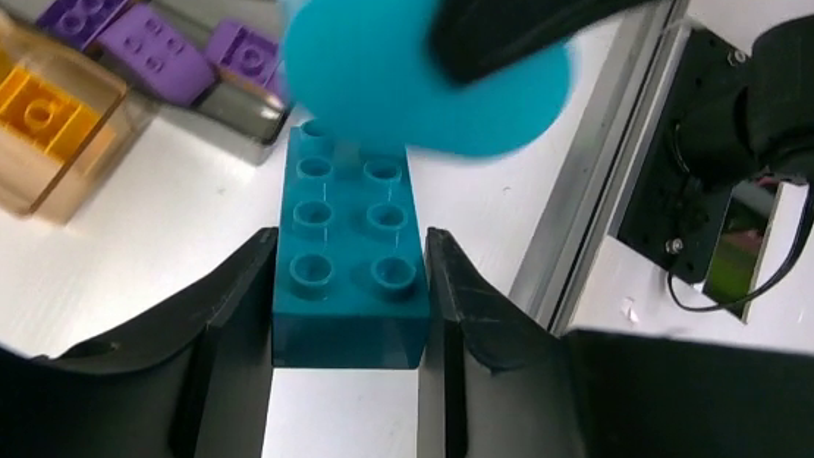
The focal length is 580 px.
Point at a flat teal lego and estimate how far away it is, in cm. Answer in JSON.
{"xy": [345, 282], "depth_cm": 11.7}
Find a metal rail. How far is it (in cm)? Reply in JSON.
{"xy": [594, 193], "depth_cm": 41.1}
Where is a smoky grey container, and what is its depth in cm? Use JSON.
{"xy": [185, 112], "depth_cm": 30.7}
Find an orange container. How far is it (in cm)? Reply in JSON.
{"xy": [62, 178], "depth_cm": 27.4}
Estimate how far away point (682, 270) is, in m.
0.40
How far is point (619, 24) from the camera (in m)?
0.45
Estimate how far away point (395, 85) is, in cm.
11.8
